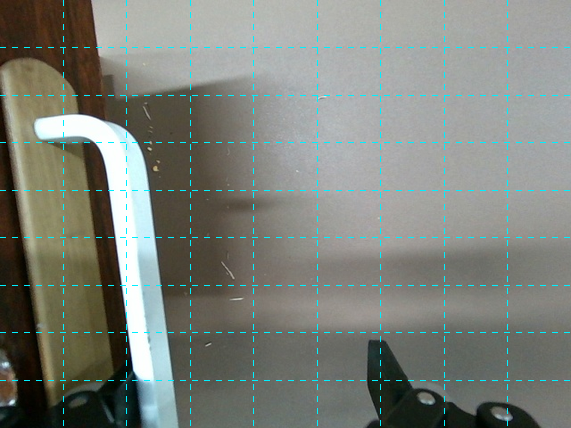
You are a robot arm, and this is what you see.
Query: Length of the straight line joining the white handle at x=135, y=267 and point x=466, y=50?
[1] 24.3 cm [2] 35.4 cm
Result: 1
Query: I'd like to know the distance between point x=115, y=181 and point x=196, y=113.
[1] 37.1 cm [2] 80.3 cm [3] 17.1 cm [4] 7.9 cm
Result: 3
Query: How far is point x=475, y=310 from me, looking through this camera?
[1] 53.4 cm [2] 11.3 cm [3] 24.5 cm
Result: 3
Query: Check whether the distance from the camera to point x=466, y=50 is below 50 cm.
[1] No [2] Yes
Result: 2
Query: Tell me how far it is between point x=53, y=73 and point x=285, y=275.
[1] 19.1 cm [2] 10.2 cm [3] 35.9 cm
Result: 1
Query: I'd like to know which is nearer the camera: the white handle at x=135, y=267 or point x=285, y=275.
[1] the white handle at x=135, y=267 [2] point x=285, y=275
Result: 1
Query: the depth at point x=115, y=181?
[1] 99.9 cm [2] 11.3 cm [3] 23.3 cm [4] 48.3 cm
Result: 2
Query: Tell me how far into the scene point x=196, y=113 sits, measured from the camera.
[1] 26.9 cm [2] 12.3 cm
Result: 1
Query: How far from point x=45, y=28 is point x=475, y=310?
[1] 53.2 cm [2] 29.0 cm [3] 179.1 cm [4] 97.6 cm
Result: 2
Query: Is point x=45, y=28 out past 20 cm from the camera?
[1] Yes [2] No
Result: 2
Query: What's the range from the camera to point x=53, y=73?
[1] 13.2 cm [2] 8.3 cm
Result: 1
